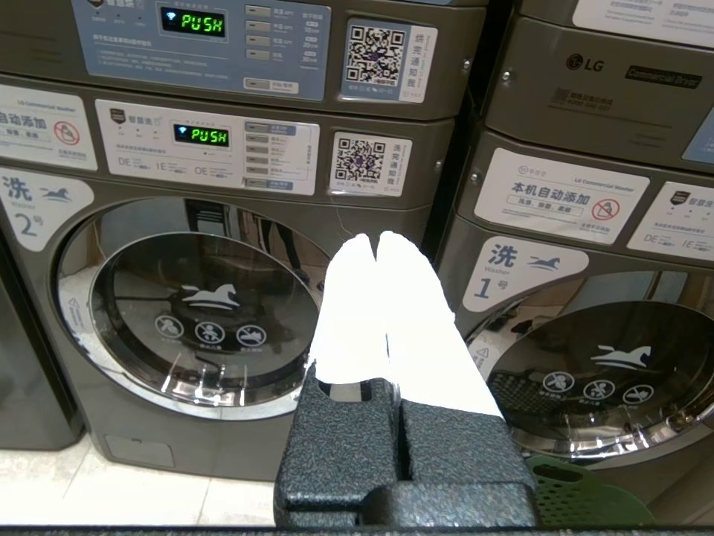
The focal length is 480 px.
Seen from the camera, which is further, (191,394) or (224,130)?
(191,394)

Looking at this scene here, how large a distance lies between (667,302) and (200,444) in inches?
38.12

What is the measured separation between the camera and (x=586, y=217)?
0.654 m

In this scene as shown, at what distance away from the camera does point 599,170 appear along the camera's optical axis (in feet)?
1.999

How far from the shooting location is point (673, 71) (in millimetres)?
527

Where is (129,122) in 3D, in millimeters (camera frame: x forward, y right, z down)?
(599, -286, -183)

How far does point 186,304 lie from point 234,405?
0.272 meters

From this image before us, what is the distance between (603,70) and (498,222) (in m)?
0.220

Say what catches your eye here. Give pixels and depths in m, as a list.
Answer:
- green laundry basket [581,498]: 1.068 m

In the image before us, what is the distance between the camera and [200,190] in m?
0.665

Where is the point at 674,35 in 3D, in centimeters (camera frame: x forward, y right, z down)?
(50.5, 32.1, -23.6)

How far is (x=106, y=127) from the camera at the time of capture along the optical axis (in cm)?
60.5

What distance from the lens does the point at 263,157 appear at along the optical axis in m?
0.631

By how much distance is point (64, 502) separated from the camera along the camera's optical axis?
1.128 metres

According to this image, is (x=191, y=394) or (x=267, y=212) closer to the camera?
(x=267, y=212)

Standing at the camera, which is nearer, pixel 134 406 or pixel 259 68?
pixel 259 68

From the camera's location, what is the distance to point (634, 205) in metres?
0.634

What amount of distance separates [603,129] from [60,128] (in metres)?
0.666
